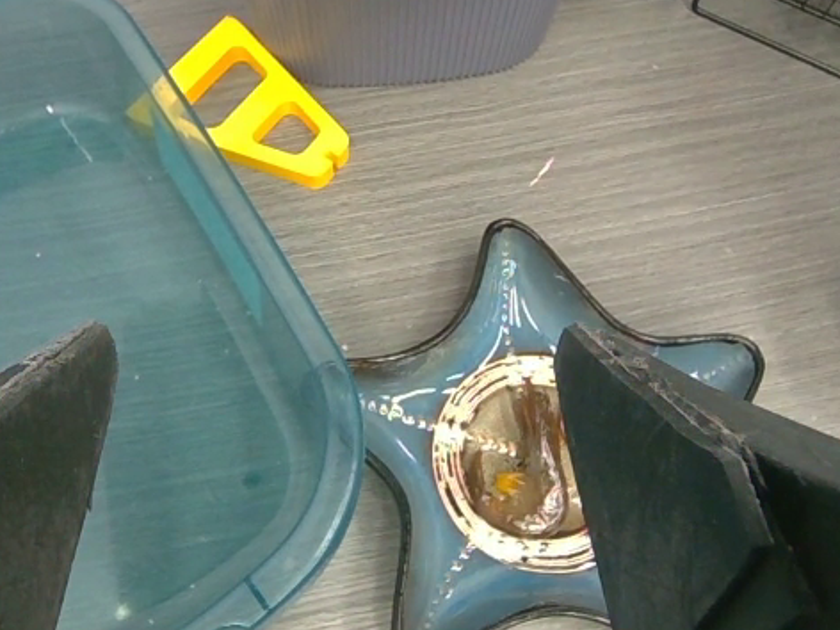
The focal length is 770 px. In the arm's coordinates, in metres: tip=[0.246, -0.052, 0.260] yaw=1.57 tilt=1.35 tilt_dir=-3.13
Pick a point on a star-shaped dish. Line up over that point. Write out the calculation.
Star-shaped dish: pixel (468, 456)
Going straight down, the gripper lands at: (360, 495)
Error right in the image ≈ 0.052 m
Error up in the image ≈ 0.029 m
Image right, in the arm's axes = (cos(yaw), sin(yaw)) = (cos(1.57), sin(1.57)) = (0.001, 1.000)
Image up, in the arm's axes = (-sin(yaw), cos(yaw)) = (-1.000, 0.001)
Move = error right · image right + error up · image up = 0.052 · (0.001, 1.000) + 0.029 · (-1.000, 0.001) = (-0.029, 0.052) m
Goal = tip + move = (0.246, -0.052) + (-0.029, 0.052) = (0.217, 0.000) m
Distance to move = √((-0.029)² + 0.052²) = 0.060 m
Lined up to begin with (within 0.02 m)? 0.060 ≥ 0.02, so no
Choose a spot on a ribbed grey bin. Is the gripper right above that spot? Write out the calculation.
Ribbed grey bin: pixel (452, 25)
Going straight down, the gripper lands at: (360, 495)
Error right in the image ≈ 0.052 m
Error up in the image ≈ 0.262 m
Image right, in the arm's axes = (cos(yaw), sin(yaw)) = (cos(1.57), sin(1.57)) = (0.001, 1.000)
Image up, in the arm's axes = (-sin(yaw), cos(yaw)) = (-1.000, 0.001)
Move = error right · image right + error up · image up = 0.052 · (0.001, 1.000) + 0.262 · (-1.000, 0.001) = (-0.262, 0.052) m
Goal = tip + move = (0.246, -0.052) + (-0.262, 0.052) = (-0.016, 0.000) m
Distance to move = √((-0.262)² + 0.052²) = 0.267 m
Lined up (within 0.02 m)? 0.267 ≥ 0.02, so no
